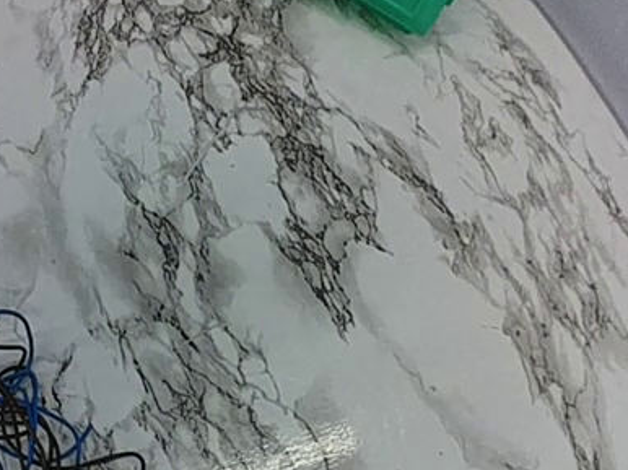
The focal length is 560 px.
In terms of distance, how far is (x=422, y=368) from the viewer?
28.4 cm

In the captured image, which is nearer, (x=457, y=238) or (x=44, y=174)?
(x=44, y=174)

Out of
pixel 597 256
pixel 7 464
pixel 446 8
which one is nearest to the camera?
pixel 7 464

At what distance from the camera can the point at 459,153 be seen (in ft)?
1.178

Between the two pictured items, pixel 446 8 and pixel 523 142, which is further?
pixel 446 8

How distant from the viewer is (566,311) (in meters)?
0.330

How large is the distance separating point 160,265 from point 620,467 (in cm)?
29.9

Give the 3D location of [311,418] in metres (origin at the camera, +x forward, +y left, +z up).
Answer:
(0.256, 0.000, -0.086)

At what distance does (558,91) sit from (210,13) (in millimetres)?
281

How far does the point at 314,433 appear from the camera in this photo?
0.831 ft

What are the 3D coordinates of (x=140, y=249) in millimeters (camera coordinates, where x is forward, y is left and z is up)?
(269, 86, -7)

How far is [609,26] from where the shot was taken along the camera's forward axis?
448 mm

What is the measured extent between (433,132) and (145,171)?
186 mm

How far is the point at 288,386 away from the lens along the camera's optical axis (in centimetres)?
26.0

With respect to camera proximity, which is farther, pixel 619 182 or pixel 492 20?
pixel 492 20

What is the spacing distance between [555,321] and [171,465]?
9.39 inches

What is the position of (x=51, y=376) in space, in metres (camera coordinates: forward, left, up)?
(0.229, 0.119, -0.064)

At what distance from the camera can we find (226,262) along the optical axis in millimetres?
279

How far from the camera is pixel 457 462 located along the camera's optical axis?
0.876 ft

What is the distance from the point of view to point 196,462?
0.231 m

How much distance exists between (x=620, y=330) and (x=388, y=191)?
18.6 cm

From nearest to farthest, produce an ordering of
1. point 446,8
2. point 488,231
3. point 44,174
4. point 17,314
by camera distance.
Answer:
point 17,314 → point 44,174 → point 488,231 → point 446,8

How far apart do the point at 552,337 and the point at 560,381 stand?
1.06 inches
